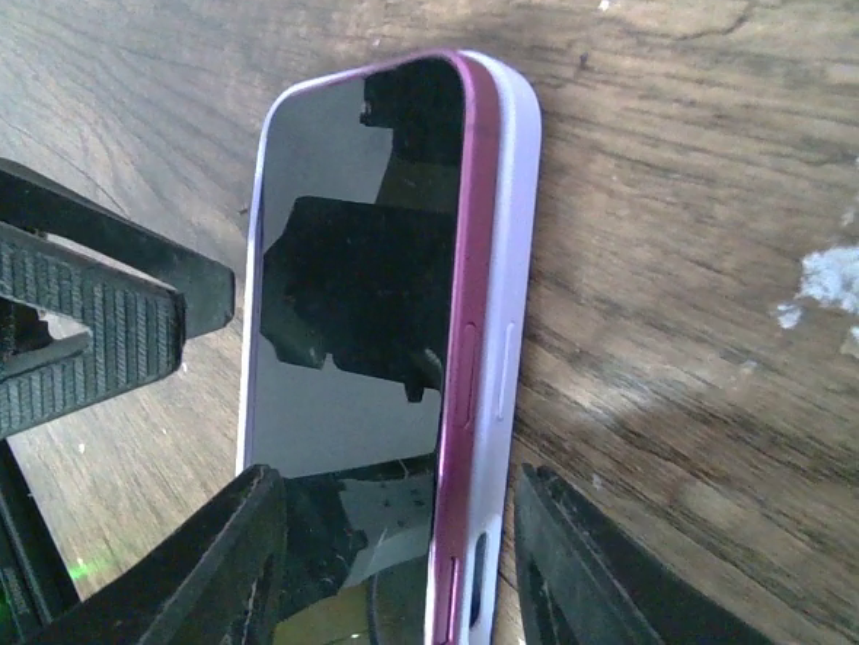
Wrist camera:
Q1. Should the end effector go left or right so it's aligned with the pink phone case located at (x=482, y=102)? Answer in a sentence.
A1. Measured against the claw, the pink phone case located at (x=482, y=102) lies right.

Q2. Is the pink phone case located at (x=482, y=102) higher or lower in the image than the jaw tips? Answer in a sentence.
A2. The pink phone case located at (x=482, y=102) is higher in the image.

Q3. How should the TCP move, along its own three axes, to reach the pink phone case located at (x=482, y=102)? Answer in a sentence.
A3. The TCP reaches the pink phone case located at (x=482, y=102) after a tool-frame translation of 0.5 inches right, 2.4 inches up and 0.9 inches forward.

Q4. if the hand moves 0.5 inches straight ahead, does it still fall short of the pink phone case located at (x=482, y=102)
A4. yes

